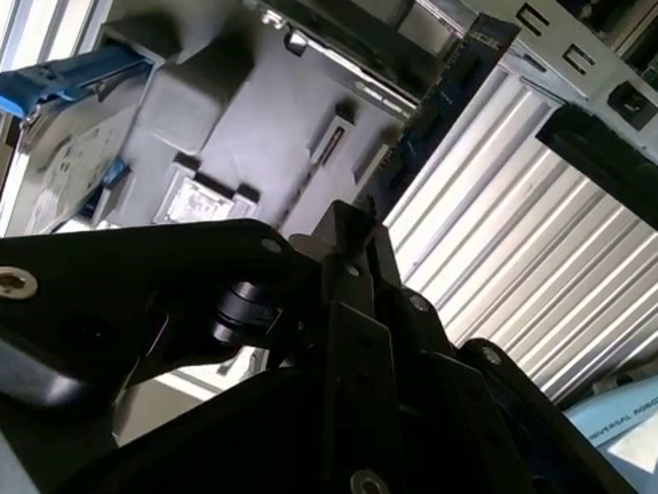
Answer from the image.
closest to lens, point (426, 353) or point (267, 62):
point (426, 353)
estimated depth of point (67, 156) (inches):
10.2
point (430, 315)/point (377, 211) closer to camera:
point (430, 315)
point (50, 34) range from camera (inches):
13.1
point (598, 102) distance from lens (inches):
7.3
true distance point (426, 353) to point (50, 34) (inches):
13.4
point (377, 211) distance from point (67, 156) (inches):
7.3
